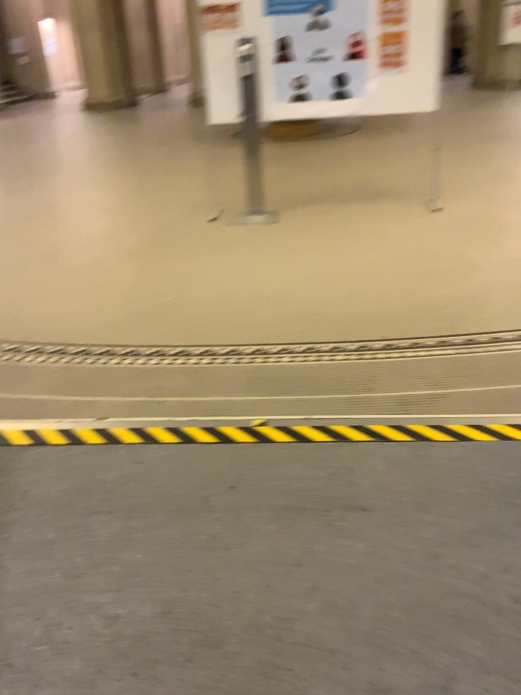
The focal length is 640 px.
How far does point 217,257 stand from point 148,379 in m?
1.71

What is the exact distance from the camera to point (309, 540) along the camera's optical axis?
1884 millimetres

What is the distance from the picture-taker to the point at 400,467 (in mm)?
2178

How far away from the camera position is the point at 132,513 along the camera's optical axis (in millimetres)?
2043

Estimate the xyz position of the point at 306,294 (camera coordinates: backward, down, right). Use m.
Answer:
(-3.66, -0.30, 0.26)

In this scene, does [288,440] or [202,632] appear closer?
[202,632]

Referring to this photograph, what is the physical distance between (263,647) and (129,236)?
12.5ft

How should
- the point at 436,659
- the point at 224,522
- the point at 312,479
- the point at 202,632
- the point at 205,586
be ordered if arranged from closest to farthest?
1. the point at 436,659
2. the point at 202,632
3. the point at 205,586
4. the point at 224,522
5. the point at 312,479

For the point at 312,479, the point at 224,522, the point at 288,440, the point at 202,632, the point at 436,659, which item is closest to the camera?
the point at 436,659

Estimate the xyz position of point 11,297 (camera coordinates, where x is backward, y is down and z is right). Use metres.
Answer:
(-3.88, -0.30, -1.51)

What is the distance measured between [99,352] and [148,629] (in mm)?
1707

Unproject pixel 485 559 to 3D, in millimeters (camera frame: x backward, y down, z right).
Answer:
(-1777, 575, 614)

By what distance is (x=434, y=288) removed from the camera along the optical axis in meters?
3.64

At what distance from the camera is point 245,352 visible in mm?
3043

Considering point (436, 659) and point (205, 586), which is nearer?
point (436, 659)

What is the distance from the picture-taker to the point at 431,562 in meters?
1.78

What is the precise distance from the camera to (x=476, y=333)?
306cm

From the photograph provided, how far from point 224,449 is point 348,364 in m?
0.81

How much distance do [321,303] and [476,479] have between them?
5.33 ft

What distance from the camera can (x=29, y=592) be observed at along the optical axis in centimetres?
177

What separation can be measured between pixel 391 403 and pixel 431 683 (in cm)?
122

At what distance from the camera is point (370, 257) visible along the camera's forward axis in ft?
13.8

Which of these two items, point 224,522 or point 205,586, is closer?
point 205,586
